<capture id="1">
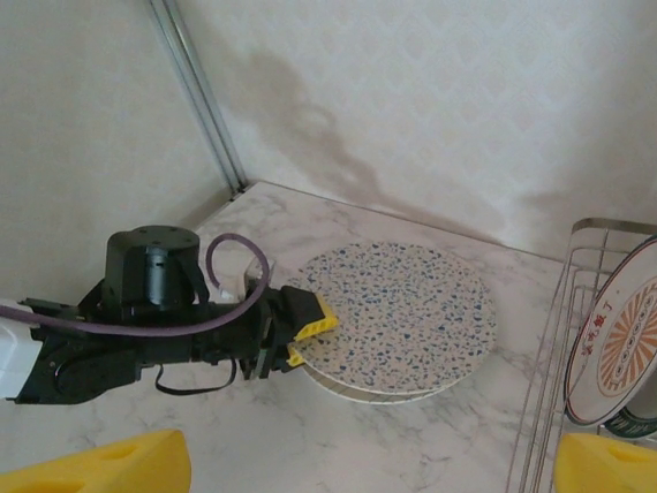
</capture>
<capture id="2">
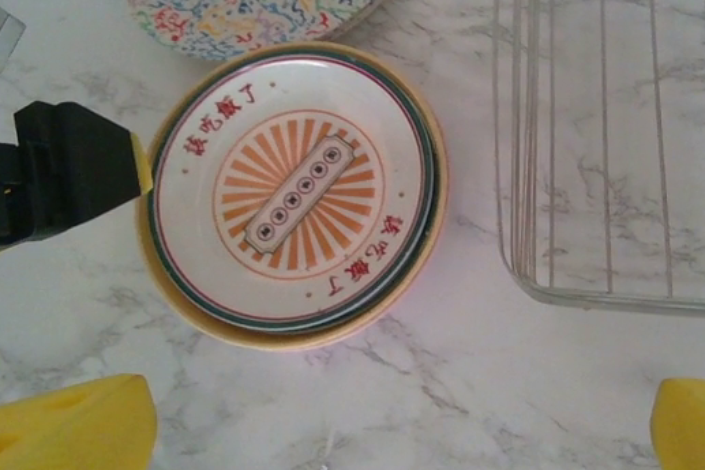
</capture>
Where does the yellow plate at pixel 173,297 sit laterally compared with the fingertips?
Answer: left: 136mm
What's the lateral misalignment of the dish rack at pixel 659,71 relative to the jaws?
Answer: right: 163mm
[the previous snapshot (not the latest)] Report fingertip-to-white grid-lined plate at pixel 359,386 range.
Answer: 361mm
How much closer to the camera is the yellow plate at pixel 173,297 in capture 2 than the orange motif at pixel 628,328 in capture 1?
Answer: 77mm
